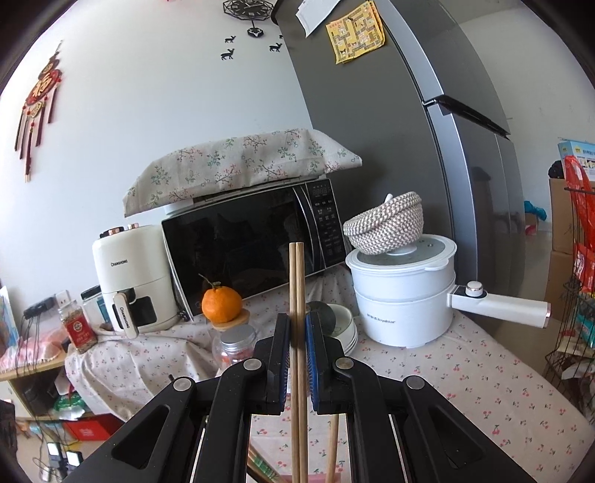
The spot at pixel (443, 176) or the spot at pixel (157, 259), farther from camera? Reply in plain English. Of the spot at pixel (443, 176) and the spot at pixel (157, 259), the camera is farther from the spot at pixel (157, 259).
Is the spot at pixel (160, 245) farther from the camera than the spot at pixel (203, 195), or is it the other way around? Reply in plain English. Of the spot at pixel (160, 245) and the spot at pixel (203, 195), the one sitting further away is the spot at pixel (160, 245).
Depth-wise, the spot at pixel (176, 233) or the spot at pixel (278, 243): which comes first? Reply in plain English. Of the spot at pixel (176, 233) and the spot at pixel (278, 243), the one in front from the camera's view is the spot at pixel (176, 233).
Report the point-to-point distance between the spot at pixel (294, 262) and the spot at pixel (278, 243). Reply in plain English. In the real scene, the spot at pixel (294, 262) and the spot at pixel (278, 243) are separated by 17.2 in, point to point.
